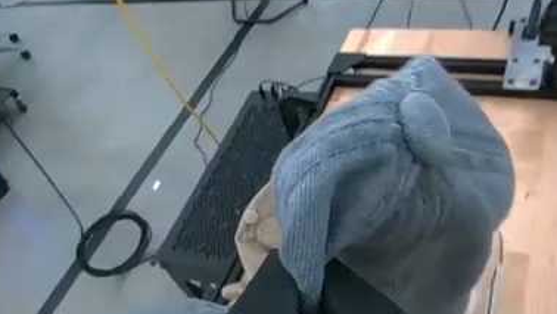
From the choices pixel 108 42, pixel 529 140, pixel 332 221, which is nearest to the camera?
pixel 332 221

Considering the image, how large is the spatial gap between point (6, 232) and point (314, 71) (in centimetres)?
166.3

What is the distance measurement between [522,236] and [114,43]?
299.0 cm

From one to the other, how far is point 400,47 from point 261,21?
2.060m

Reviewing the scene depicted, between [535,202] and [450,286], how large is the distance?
597mm

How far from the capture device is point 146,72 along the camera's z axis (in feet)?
9.114

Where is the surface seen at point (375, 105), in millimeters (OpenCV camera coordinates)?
(23, -12, 117)

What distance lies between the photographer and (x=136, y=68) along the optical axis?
2846 millimetres

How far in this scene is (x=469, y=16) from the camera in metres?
2.428

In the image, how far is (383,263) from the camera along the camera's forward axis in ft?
0.377

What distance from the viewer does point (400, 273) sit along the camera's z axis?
0.391 ft

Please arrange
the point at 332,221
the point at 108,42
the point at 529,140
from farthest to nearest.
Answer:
1. the point at 108,42
2. the point at 529,140
3. the point at 332,221

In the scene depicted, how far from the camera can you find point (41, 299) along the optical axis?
5.888 feet

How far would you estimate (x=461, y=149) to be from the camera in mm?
121

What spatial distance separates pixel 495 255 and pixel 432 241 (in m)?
0.550

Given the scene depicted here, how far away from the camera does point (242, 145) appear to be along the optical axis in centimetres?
126.1

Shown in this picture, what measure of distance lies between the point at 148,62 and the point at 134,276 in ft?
4.935

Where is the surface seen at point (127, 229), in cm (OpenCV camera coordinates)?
(-61.7, 29.5, 189.7)

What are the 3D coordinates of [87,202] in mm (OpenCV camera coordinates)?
(-875, 210, 2126)

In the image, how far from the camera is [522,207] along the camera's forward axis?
0.646 metres

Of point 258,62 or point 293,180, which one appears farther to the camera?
point 258,62

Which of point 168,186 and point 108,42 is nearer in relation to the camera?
point 168,186
